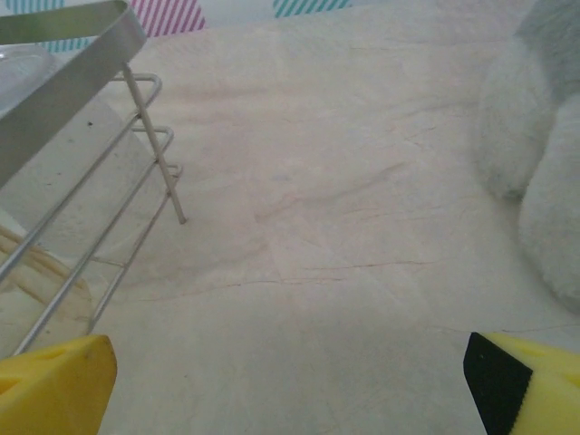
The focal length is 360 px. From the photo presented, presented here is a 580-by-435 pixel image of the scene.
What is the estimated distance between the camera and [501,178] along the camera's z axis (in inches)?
6.90

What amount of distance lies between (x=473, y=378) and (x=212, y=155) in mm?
216

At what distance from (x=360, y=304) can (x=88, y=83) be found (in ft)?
0.466

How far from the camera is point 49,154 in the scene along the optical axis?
137 millimetres

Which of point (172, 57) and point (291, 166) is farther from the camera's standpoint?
point (172, 57)

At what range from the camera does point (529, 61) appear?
0.499ft

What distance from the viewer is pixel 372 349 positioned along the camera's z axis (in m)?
0.150

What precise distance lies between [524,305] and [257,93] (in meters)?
0.244

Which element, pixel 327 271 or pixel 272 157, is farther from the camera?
pixel 272 157

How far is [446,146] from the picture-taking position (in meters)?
0.216

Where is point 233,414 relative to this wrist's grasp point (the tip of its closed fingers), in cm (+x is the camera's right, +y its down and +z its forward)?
(-2.3, 4.5, 5.2)

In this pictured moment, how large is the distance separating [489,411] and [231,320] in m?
0.116

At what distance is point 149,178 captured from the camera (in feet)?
0.683

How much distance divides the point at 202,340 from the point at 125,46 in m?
0.132

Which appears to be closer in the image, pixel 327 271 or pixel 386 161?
pixel 327 271

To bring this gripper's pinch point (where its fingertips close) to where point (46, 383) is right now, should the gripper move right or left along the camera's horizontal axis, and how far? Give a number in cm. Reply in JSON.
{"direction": "left", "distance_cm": 4.8}

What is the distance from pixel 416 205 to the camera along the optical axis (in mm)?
192

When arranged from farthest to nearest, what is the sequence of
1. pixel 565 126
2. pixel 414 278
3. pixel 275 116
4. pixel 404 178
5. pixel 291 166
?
pixel 275 116 > pixel 291 166 > pixel 404 178 > pixel 414 278 > pixel 565 126

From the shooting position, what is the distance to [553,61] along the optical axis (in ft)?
0.449

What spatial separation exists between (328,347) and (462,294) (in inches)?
2.50

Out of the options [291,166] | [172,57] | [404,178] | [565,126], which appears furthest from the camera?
[172,57]

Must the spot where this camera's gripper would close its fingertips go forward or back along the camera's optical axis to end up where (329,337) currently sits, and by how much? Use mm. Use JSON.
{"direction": "forward", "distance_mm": 64}

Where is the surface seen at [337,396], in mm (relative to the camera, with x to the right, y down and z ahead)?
(21, 71, 141)

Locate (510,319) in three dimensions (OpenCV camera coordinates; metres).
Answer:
(0.093, 0.042, 0.146)

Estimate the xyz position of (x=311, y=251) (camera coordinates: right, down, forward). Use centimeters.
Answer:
(1.3, 1.7, 18.8)

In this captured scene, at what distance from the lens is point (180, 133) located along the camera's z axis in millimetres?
287

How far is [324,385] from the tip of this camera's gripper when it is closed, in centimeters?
6.3
